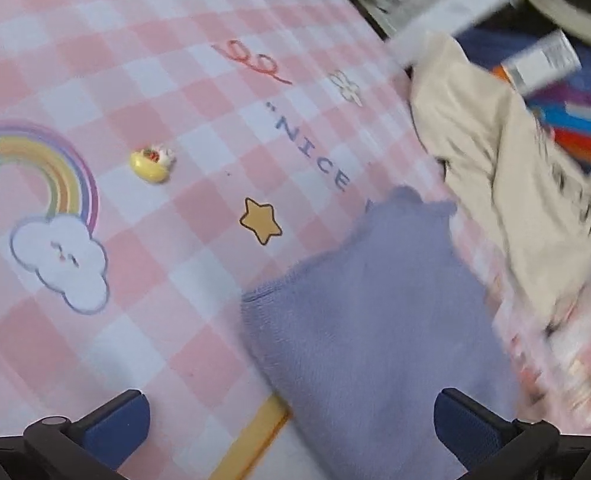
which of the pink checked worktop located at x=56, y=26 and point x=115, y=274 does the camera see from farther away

pink checked worktop located at x=56, y=26

